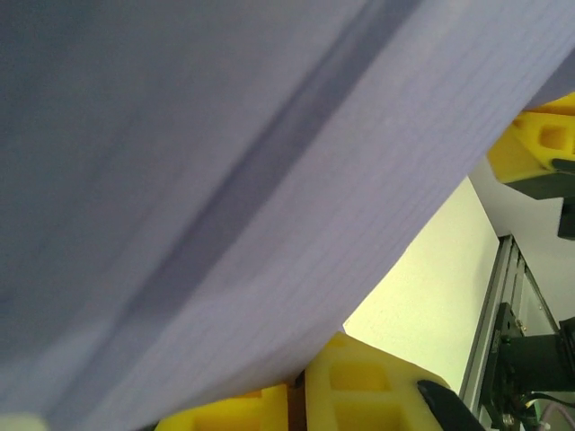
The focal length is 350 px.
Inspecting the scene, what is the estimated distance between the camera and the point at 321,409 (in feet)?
0.186

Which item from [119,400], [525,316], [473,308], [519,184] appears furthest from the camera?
[525,316]

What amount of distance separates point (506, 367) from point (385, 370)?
0.423 metres

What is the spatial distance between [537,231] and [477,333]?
0.265 meters

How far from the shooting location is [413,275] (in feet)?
1.158

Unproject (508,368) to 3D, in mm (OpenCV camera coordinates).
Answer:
(251, 172, 391)

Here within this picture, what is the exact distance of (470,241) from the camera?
1.654 ft

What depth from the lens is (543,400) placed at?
395 mm

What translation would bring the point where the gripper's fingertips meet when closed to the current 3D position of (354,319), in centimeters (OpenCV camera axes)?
(5.0, 4.3, 17.0)

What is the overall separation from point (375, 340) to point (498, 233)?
45.2 cm

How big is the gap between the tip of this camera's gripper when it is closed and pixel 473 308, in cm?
43.2

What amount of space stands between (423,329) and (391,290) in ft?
0.203

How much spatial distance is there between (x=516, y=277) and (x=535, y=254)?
83 mm

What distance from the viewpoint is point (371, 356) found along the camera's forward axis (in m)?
0.073

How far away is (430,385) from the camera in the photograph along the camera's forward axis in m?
0.062

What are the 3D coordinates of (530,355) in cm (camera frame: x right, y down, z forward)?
(26.3, 14.9, 37.3)

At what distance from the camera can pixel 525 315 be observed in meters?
0.513

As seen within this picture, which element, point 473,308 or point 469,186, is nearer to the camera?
point 473,308

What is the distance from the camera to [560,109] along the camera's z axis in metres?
0.154

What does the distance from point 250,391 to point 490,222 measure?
657 millimetres

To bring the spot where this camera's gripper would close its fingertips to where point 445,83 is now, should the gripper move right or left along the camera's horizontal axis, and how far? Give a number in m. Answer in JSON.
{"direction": "right", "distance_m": 0.020}

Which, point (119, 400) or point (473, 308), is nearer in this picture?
point (119, 400)

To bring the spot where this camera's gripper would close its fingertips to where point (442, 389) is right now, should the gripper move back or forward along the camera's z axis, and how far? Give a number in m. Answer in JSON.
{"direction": "back", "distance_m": 0.033}

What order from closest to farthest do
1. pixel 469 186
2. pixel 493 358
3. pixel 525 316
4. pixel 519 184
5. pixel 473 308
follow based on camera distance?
pixel 519 184, pixel 493 358, pixel 473 308, pixel 525 316, pixel 469 186

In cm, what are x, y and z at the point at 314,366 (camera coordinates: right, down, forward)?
(0.6, 3.0, 6.9)

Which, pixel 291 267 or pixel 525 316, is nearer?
pixel 291 267

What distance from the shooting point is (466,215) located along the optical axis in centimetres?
52.5
